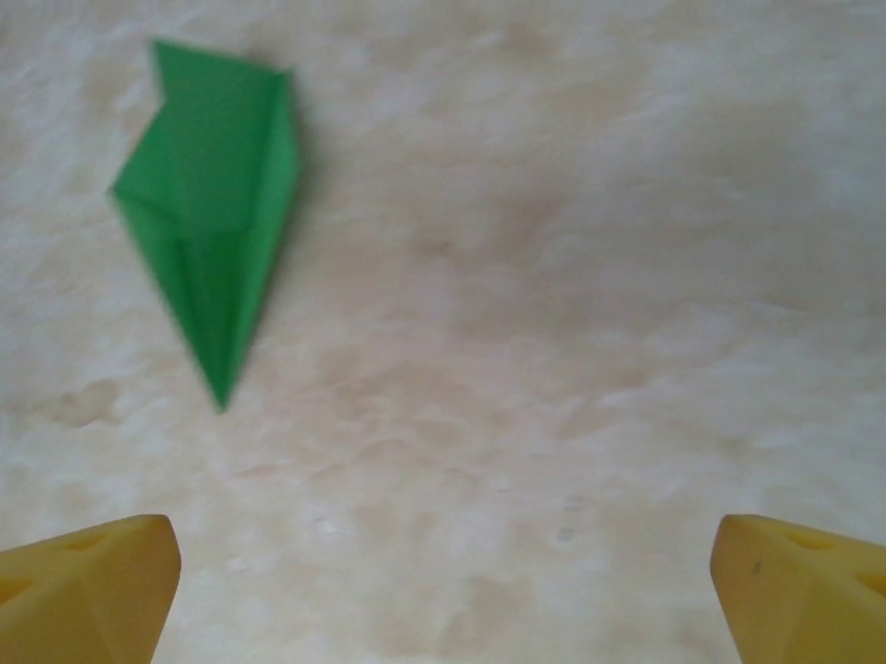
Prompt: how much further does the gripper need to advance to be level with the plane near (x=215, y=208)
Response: 8.9 in along the approach axis.

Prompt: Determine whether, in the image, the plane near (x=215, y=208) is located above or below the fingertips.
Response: In the image, the plane near (x=215, y=208) is above the fingertips.

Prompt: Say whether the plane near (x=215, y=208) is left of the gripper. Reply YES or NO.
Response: YES

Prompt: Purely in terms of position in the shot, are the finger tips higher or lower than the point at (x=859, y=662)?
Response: The finger tips are higher in the shot.

